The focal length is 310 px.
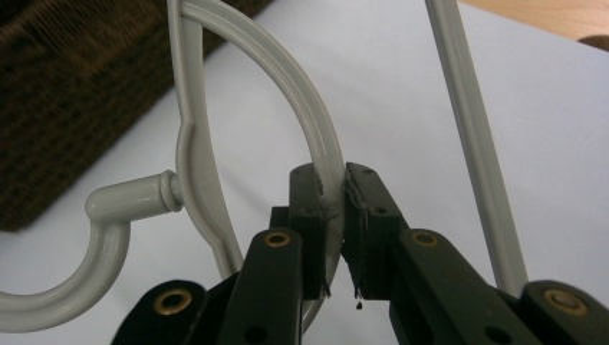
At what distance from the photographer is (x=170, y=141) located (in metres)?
0.289

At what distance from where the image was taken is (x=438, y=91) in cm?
25.0

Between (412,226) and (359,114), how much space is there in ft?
0.326

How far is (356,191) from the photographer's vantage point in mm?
87

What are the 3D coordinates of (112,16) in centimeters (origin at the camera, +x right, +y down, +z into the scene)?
(-14.4, -11.7, 23.3)

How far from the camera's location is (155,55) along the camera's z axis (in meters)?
0.275

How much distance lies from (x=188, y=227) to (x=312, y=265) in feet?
0.645

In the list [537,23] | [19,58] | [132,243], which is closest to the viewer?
[19,58]

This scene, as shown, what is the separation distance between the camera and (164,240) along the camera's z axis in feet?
0.818

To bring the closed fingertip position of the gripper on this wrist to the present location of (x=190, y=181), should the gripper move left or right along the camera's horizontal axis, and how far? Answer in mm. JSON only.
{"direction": "left", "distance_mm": 42}

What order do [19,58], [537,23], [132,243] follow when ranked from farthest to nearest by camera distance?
[537,23] → [132,243] → [19,58]

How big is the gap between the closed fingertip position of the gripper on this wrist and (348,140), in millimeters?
144

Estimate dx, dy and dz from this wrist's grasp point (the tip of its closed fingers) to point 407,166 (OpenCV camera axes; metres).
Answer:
(0.067, -0.011, 0.118)

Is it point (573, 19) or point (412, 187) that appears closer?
point (412, 187)

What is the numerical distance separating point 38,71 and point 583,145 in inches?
15.03

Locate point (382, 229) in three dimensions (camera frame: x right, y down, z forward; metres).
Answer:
(0.019, 0.014, 0.077)

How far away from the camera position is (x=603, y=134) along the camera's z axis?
21.0 cm

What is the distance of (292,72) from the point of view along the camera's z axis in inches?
3.68

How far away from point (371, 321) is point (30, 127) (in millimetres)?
285

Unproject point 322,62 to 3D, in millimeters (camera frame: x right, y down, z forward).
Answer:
(17, -101, 287)

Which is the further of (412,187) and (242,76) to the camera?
(242,76)

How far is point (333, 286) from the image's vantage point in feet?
0.683

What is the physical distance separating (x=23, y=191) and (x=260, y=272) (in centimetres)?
30.3

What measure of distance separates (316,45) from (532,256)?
0.788 ft

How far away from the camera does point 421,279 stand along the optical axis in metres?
0.060

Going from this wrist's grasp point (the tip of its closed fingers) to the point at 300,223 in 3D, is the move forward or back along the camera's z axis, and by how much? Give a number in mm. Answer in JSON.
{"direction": "back", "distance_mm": 36}
